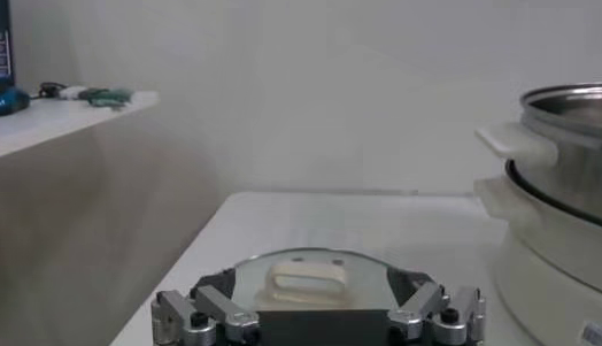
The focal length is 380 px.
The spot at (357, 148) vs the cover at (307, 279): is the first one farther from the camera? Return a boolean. true
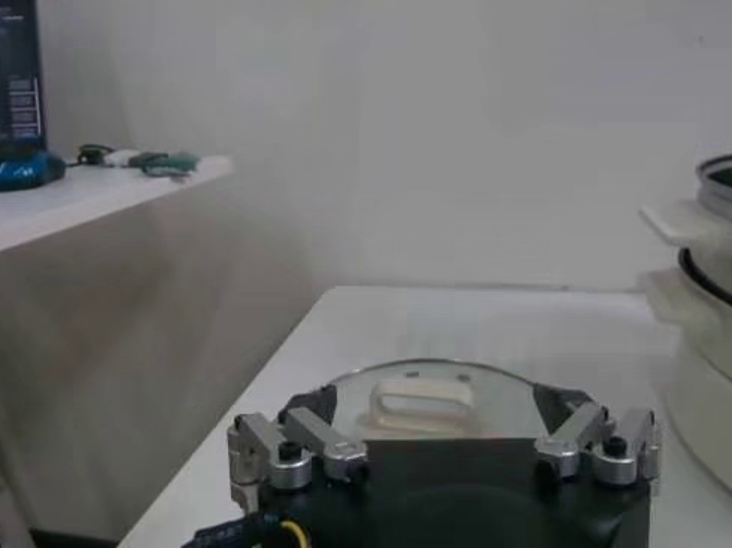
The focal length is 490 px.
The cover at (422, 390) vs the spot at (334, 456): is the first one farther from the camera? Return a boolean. true
